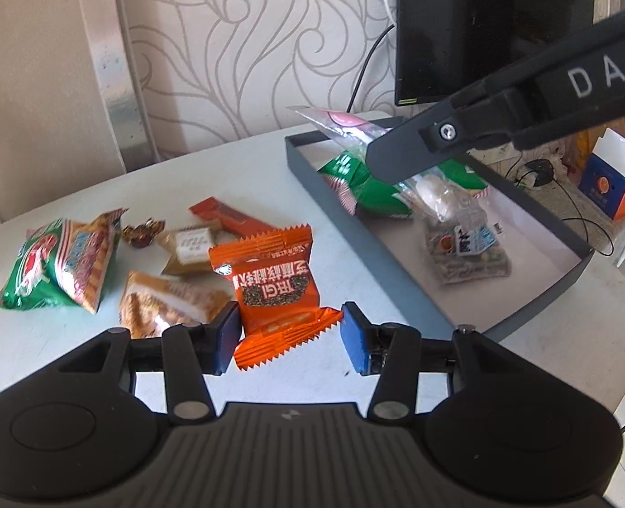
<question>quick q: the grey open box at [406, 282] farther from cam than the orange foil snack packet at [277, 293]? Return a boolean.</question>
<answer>true</answer>
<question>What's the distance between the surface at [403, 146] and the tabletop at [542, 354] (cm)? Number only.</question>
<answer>20.1</answer>
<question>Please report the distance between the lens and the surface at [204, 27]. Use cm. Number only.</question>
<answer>43.3</answer>
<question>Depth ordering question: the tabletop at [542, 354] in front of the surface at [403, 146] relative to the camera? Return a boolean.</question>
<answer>false</answer>
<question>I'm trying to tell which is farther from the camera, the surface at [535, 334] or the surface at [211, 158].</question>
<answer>surface at [211, 158]</answer>
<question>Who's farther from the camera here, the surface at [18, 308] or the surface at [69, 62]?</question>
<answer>surface at [69, 62]</answer>
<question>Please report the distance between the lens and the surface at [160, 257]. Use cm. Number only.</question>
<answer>28.9</answer>
